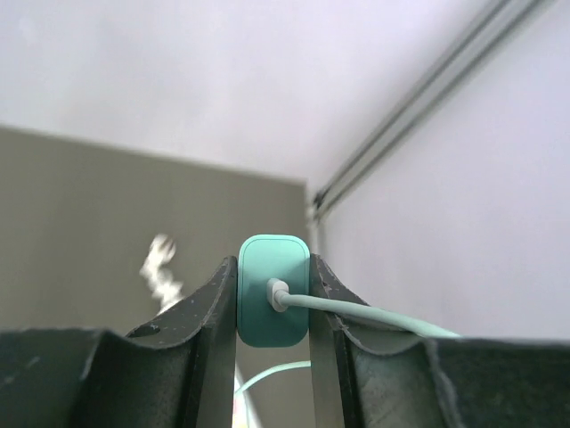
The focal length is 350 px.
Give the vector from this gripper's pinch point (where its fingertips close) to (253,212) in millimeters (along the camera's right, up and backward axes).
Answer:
(-45, 27, -389)

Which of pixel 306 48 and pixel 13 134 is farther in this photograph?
pixel 13 134

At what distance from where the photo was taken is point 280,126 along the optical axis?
1.564ft

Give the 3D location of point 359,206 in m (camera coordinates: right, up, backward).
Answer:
(0.112, 0.016, -0.527)

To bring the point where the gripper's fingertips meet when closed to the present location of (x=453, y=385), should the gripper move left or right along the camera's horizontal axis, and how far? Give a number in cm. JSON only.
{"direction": "right", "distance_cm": 1.9}

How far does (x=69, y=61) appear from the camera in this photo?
0.38 m

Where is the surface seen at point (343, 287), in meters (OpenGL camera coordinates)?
(0.017, -0.021, -0.102)

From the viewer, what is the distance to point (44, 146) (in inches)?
18.31

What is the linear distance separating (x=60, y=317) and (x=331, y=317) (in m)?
0.41

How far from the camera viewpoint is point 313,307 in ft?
0.30

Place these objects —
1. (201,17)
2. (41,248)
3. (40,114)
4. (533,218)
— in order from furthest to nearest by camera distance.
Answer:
1. (40,114)
2. (41,248)
3. (201,17)
4. (533,218)

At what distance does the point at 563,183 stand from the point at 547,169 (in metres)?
0.02

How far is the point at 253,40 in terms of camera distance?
0.36 meters

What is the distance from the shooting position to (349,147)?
52.2 centimetres

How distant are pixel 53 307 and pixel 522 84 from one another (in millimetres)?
528

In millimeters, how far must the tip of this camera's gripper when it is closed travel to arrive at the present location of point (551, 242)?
241

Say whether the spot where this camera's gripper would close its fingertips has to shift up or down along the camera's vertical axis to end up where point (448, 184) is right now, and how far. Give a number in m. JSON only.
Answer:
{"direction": "up", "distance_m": 0.055}

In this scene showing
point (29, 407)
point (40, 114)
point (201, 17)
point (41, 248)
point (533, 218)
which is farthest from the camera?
point (40, 114)

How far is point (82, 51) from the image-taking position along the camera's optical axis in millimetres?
367

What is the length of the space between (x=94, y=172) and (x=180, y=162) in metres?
0.12

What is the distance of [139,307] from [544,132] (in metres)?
0.45

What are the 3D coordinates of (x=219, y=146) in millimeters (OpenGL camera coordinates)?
(-96, 103, -511)

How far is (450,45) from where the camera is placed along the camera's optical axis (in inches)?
14.68

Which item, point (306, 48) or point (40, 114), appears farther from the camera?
point (40, 114)

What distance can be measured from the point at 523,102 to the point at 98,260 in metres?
0.48

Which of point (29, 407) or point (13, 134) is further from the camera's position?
point (13, 134)

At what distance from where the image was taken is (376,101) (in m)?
0.44
